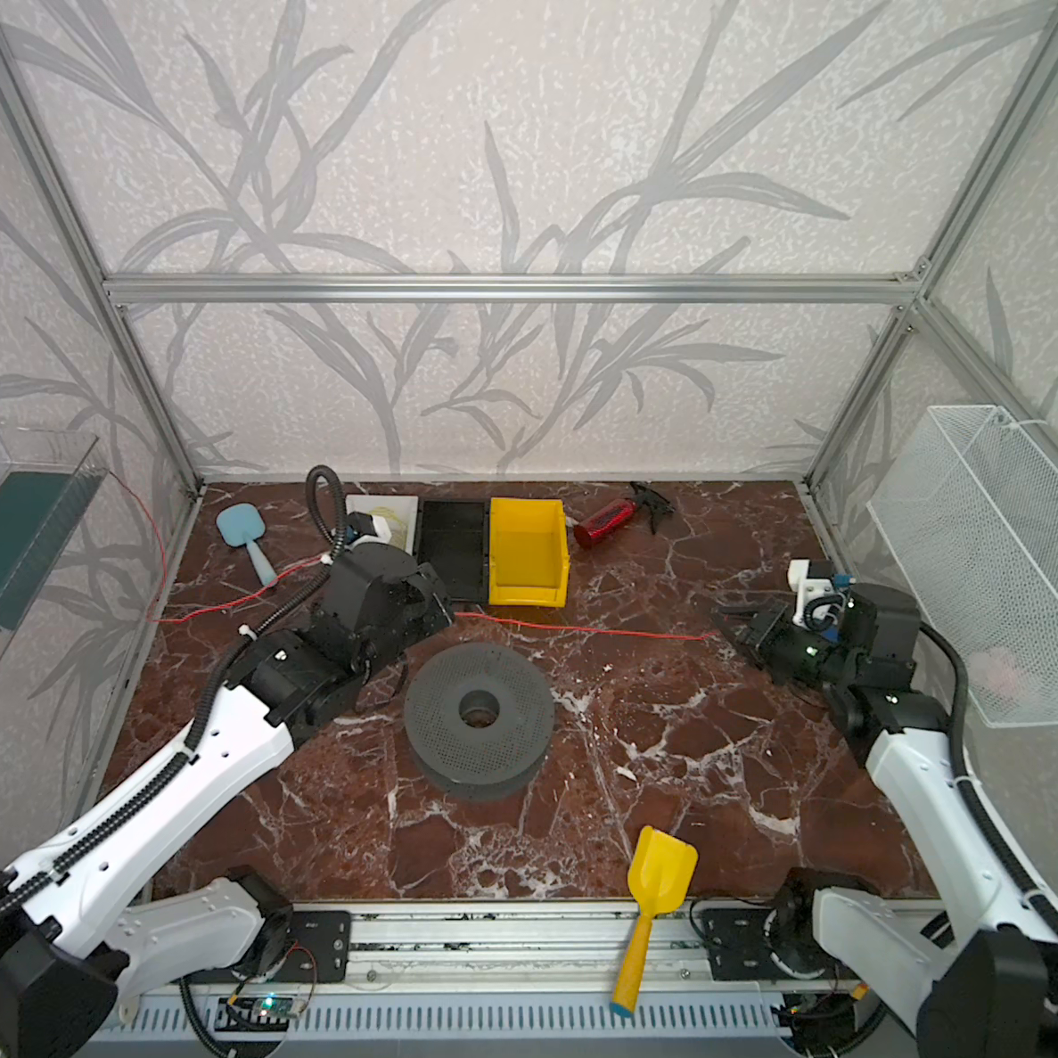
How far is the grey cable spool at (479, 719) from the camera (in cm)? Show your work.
Opposite edges: (423, 663), (535, 775)
Actual size ≈ 20.9 cm
Size in pixels = √((535 - 423)² + (775 - 663)²) = 158 px
Focal length ≈ 660 px
Distance from the camera = focal length × actual size / size in pixels = 660 × 20.9 / 158 = 87.3 cm
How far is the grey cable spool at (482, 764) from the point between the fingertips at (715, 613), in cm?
34.7
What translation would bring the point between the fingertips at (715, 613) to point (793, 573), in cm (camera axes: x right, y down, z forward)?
7.5, -5.3, -4.7
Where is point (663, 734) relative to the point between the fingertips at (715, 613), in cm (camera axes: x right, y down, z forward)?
-3.6, 18.1, 10.1
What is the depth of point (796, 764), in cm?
89.6
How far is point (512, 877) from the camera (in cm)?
80.5
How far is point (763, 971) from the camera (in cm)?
73.4
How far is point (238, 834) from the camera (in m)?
0.84
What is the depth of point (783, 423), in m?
1.20
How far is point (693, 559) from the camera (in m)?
1.12
